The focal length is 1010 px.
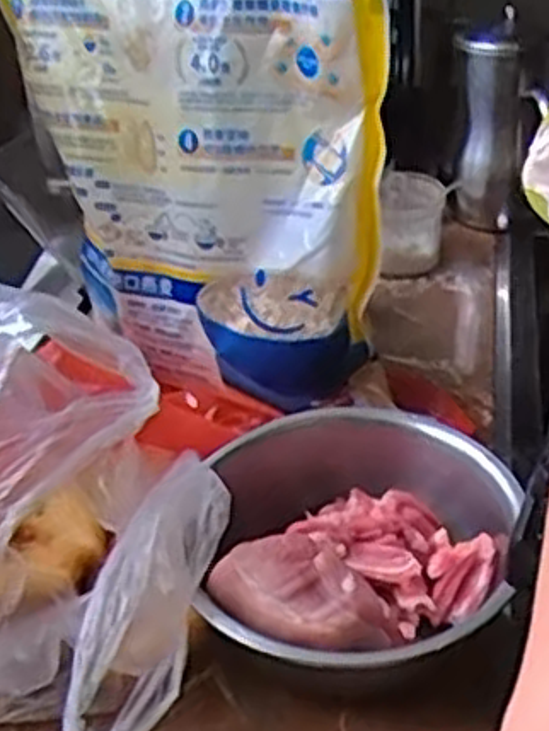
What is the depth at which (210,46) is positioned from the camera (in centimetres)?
58.1

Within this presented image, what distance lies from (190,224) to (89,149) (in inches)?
3.55

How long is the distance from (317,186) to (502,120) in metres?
0.365

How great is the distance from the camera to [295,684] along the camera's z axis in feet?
1.655

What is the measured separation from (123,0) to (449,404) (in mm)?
328

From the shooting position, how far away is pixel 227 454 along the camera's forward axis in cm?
55.9

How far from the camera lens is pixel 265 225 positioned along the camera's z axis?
61.1 cm

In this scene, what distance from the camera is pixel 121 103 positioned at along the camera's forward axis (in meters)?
0.635

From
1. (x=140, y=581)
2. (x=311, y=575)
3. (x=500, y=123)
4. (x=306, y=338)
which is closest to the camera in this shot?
(x=140, y=581)

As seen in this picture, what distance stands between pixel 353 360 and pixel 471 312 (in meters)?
0.381

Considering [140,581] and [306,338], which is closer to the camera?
[140,581]

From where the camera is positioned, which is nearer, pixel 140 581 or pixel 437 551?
pixel 140 581

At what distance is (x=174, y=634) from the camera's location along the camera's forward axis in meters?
0.456

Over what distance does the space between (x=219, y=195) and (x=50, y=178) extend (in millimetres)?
305

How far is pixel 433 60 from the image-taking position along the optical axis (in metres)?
0.980

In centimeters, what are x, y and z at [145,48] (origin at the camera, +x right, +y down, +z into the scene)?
(-7.6, -18.7, 61.2)

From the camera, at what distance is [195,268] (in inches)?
25.05

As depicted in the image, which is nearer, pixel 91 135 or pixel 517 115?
pixel 91 135

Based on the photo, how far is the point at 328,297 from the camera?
634mm

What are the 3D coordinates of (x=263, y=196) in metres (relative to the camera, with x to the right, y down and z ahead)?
(-0.006, -0.100, 0.604)

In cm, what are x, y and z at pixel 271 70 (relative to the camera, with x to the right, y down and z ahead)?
(-0.1, -16.5, 57.5)

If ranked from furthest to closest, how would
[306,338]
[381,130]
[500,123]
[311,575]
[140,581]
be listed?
[500,123] > [306,338] > [381,130] > [311,575] > [140,581]

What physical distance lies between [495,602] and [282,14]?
33.1 centimetres
